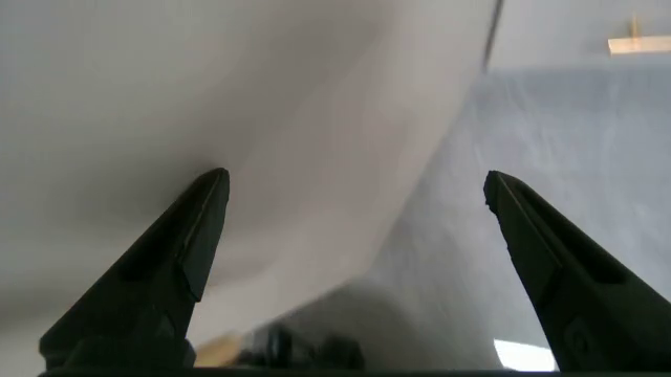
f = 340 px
Question: Camera-to-point (644,189) range?
Answer: 55.2 cm or so.

Question: Who is nearer to the camera, point (353,324) or point (515,353)?
Answer: Point (515,353) is closer to the camera.

Question: In the actual world, point (353,324) is how far from point (434,253)?
Answer: About 21.0 cm.

